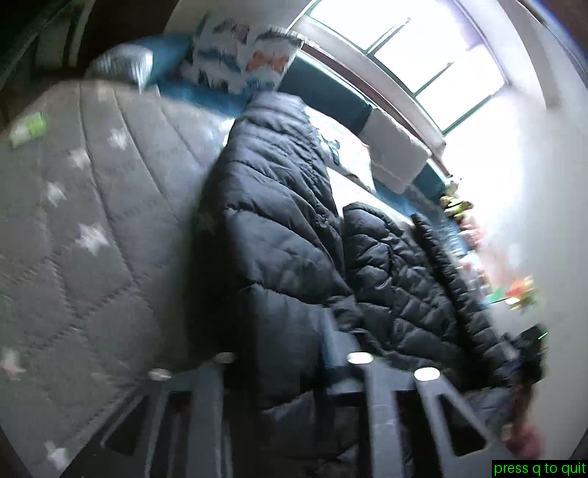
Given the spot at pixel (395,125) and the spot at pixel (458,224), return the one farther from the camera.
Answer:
The spot at pixel (458,224).
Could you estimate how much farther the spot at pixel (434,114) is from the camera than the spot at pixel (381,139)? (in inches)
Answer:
17.4 inches.
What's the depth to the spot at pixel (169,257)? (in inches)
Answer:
4.2 inches.
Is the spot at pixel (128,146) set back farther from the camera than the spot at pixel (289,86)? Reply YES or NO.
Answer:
NO.
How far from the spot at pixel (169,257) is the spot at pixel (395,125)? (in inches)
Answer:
56.8 inches.
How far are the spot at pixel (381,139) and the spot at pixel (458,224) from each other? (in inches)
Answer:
42.1 inches.
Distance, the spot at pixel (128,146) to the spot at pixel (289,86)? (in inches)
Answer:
46.2 inches.
